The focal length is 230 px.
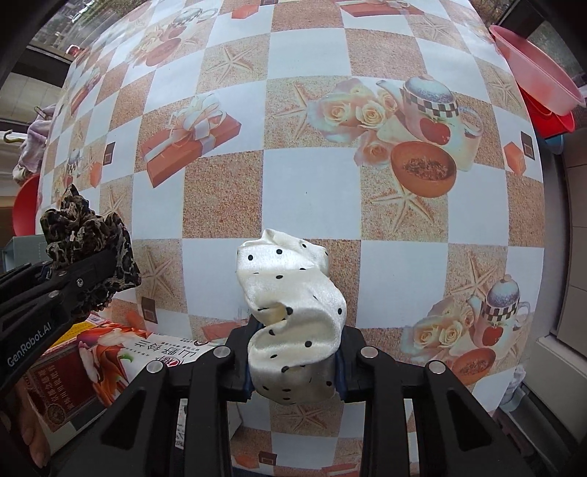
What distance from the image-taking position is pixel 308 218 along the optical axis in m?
0.14

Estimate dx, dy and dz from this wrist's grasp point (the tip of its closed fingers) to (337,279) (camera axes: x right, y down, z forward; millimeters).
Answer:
(26, -18, 17)

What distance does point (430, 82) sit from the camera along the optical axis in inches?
4.66

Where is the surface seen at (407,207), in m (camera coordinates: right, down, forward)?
(0.074, -0.029, 0.135)

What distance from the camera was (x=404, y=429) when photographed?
0.139ft

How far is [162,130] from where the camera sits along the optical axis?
0.505 feet

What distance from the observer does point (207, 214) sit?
155 millimetres

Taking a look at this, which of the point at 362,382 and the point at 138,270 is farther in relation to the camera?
the point at 138,270

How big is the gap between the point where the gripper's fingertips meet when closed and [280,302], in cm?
5.5

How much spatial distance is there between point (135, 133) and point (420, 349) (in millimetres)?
317

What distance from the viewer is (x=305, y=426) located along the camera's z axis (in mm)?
164

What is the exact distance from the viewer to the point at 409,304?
0.463 feet

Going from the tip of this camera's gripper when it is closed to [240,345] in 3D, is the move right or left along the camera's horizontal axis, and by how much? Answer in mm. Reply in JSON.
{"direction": "left", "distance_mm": 23}

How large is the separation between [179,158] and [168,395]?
0.542 ft

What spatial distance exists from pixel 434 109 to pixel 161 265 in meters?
0.25

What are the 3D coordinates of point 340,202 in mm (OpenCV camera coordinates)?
(29, -31, 141)

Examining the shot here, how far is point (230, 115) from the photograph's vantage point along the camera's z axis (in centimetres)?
14.5

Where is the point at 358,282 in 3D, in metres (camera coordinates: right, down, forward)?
(0.041, 0.021, 0.145)

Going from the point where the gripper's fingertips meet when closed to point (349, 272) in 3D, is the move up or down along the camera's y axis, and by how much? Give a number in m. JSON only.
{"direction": "up", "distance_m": 0.022}

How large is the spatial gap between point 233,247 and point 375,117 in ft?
0.45

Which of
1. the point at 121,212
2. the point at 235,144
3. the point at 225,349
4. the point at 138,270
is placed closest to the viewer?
the point at 225,349

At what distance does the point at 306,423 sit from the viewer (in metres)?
0.16

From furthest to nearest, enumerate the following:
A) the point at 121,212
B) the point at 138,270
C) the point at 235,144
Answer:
the point at 121,212 → the point at 235,144 → the point at 138,270

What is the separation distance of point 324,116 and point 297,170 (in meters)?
0.04

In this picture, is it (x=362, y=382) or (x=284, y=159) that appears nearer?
(x=362, y=382)

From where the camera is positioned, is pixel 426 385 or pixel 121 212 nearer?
pixel 426 385

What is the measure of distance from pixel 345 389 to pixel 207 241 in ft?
0.44
